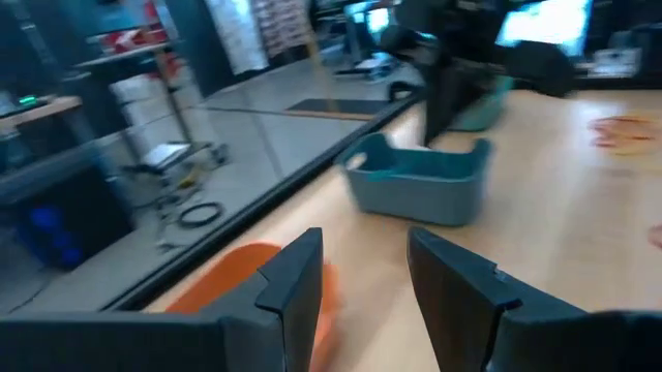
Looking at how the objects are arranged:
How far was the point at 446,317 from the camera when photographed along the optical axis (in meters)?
0.08

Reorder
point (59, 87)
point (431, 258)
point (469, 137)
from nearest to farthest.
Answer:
point (431, 258) → point (469, 137) → point (59, 87)

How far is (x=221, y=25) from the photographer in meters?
4.78

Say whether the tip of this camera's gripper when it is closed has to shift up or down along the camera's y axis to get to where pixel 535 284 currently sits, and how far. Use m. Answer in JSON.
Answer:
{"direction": "down", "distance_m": 0.054}

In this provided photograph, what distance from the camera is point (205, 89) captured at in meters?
4.68

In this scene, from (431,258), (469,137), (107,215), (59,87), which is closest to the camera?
(431,258)

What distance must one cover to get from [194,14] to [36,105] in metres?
2.96

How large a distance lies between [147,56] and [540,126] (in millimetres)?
3052

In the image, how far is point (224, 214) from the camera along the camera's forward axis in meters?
2.13

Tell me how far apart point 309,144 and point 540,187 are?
2.58 metres

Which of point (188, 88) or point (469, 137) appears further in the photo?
point (188, 88)

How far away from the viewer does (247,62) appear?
521.3 centimetres

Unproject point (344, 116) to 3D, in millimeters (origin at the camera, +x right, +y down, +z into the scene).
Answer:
(111, -722, 3285)

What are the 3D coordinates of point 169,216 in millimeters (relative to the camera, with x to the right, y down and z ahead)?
(-1115, 180, 2263)

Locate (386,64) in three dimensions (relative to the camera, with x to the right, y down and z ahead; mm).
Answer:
(644, -1534, 4090)

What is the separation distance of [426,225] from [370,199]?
0.210 ft

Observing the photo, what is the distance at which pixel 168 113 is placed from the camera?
10.621 feet

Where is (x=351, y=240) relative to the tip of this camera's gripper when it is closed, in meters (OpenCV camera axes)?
(0.008, 0.033, 0.239)

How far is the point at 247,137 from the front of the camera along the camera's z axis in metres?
3.33

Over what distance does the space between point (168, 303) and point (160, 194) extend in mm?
2575

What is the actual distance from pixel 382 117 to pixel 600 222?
0.37 metres

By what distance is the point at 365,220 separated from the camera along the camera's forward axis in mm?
372

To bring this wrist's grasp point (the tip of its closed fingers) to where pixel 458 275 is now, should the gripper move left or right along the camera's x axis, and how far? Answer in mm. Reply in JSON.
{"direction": "right", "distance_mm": 17}

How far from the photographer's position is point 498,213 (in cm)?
33.8

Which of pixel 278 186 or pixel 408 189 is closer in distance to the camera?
pixel 408 189

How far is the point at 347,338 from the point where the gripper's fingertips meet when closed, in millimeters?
169
